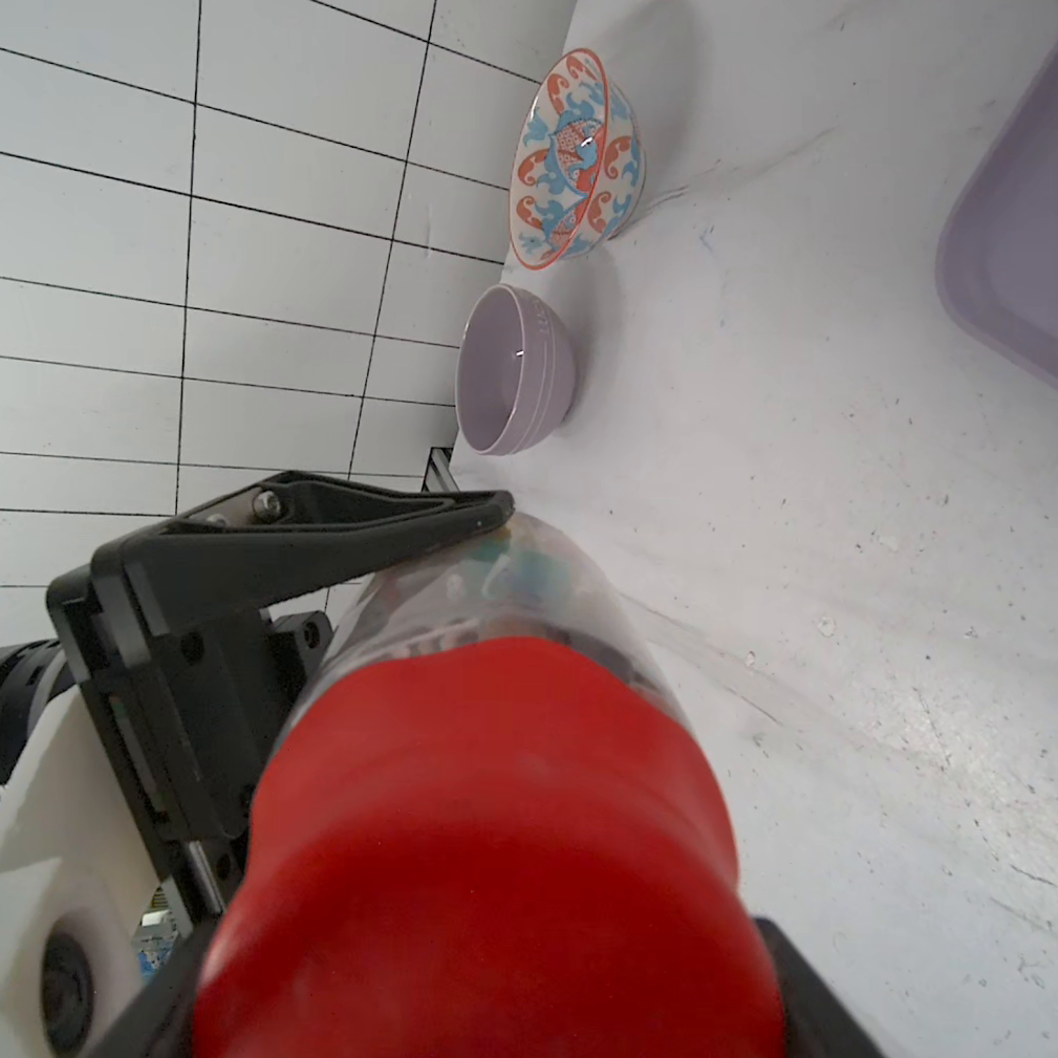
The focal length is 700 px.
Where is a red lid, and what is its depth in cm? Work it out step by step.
Position in the image: (488, 992)
Endpoints: (229, 912), (745, 912)
Span in the image = 745 − 229 = 516 px
Real span ≈ 5.1 cm
Distance = focal length × real span ÷ span in the image = 700 × 5.1 ÷ 516 = 6.9 cm
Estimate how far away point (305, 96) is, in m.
0.550
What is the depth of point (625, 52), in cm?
48.1
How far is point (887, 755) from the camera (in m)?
0.302
